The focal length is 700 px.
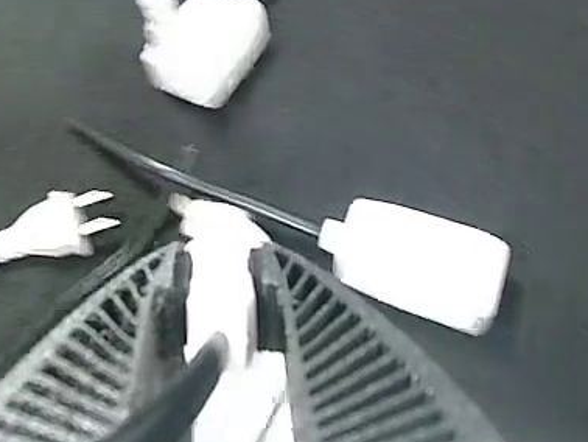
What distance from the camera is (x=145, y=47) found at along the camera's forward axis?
0.315 m

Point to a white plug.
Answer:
[217,301]

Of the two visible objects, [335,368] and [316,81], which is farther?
[316,81]

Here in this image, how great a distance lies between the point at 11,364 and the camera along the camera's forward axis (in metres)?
0.248

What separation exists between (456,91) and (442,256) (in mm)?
88

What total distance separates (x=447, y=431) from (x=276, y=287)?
0.043 metres

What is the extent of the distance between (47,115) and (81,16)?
0.191 ft

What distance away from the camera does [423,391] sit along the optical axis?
3.74 inches

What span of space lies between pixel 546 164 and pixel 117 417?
0.707 ft

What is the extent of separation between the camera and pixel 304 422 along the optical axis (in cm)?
9.3

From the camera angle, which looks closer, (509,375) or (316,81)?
(509,375)

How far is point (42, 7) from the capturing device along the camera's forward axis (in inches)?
13.15

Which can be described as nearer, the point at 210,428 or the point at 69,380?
the point at 69,380

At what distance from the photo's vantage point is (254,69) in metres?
0.303

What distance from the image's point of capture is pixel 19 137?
29.8cm

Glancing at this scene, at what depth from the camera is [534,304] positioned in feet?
0.797

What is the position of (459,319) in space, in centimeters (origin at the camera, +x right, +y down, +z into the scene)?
(5.3, 3.1, 23.0)

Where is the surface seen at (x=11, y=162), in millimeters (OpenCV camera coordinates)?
(-118, -24, 292)
